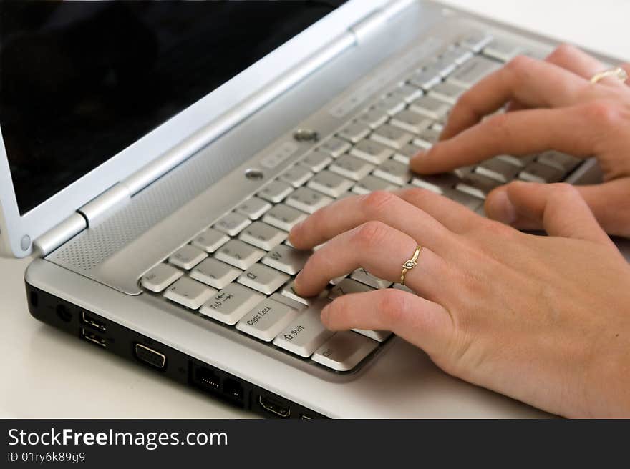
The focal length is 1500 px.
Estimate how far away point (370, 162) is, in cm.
82.9
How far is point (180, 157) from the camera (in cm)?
80.7
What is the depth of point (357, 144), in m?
0.840
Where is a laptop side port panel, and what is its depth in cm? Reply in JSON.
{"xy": [161, 357], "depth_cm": 70.1}
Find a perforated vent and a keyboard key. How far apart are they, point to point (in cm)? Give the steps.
Perforated vent: pixel (144, 212), depth ≈ 77.3 cm
Keyboard key: pixel (269, 317), depth ≈ 70.3 cm
Difference in the image plane ≈ 8.4 cm
Depth difference = 77.3 − 70.3 = 7.0 cm
Distance = √(difference in the image plane² + depth difference²) = √(8.4² + 7.0²) = 10.9 cm
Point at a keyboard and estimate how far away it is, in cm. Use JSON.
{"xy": [322, 177], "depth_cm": 80.9}
